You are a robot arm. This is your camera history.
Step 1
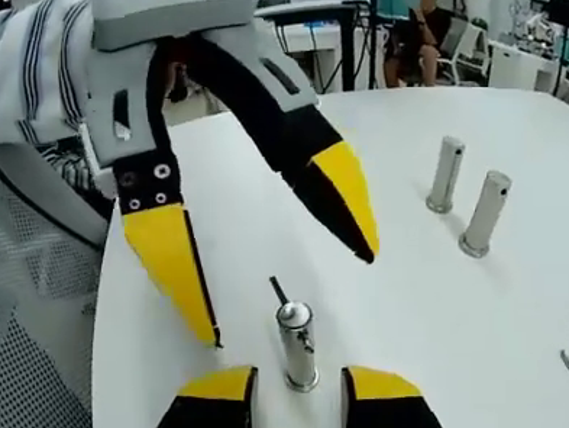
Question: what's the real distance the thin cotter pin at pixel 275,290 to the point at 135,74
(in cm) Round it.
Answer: approx 15 cm

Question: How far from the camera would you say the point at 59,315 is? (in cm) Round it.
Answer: The camera is 18 cm from the point at 59,315.

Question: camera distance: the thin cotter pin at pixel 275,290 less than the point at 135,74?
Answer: No

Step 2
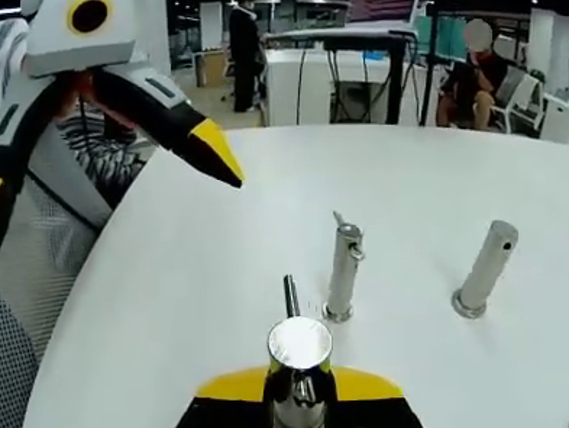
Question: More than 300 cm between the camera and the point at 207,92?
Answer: Yes

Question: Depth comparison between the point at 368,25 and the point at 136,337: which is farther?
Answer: It would be the point at 368,25.

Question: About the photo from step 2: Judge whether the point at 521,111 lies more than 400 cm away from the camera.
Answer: No

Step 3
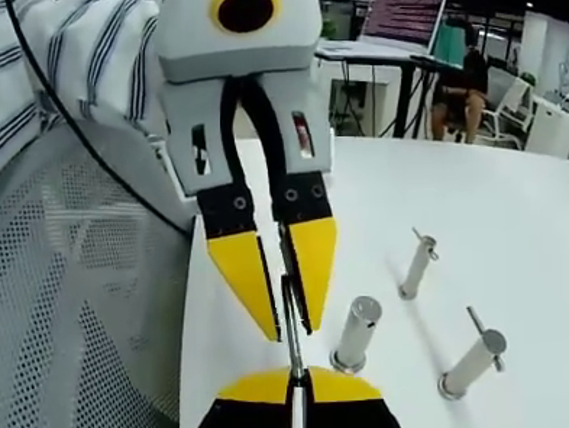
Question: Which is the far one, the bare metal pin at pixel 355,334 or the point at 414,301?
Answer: The point at 414,301, it's more distant.

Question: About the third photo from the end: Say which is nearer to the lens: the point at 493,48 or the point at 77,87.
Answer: The point at 77,87 is closer to the camera.

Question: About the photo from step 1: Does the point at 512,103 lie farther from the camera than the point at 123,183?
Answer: Yes

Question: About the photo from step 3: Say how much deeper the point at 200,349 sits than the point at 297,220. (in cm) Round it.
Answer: 8 cm.

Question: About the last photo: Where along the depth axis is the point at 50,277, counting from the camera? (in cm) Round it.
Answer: Roughly 16 cm.

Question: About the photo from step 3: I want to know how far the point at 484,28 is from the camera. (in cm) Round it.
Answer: I'd estimate 418 cm.

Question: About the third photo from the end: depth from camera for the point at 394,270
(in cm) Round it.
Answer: The camera is 20 cm from the point at 394,270.

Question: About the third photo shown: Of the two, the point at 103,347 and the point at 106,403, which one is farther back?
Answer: I'd go with the point at 103,347.

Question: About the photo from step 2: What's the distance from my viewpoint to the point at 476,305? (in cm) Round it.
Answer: The depth is 16 cm.

